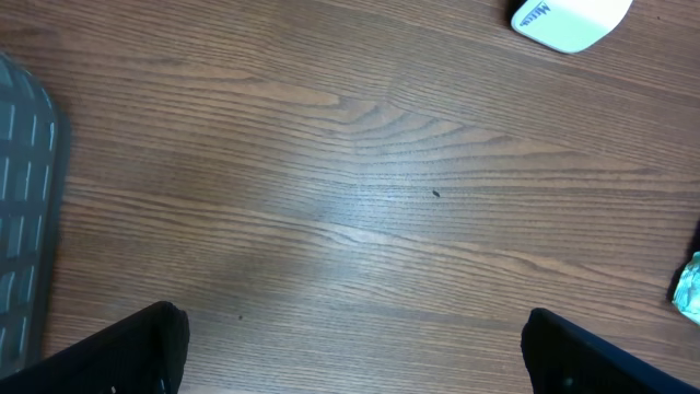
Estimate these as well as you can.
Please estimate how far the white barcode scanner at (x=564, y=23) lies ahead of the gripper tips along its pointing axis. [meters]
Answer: 0.313 m
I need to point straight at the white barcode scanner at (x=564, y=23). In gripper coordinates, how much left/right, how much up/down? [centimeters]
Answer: right: 20.8 cm / up: 7.4 cm
